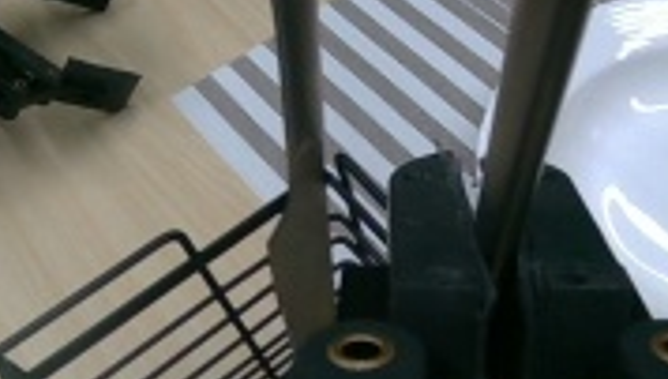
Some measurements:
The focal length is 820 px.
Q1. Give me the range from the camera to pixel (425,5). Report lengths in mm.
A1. It's 455 millimeters away.

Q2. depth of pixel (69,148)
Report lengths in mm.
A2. Estimated at 434 millimeters.

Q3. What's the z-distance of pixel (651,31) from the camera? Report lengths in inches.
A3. I'd estimate 15.0 inches.

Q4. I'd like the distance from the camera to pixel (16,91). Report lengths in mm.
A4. I'd estimate 388 millimeters.

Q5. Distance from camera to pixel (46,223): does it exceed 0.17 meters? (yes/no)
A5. yes

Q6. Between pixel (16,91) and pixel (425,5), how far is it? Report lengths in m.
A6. Just about 0.217 meters.

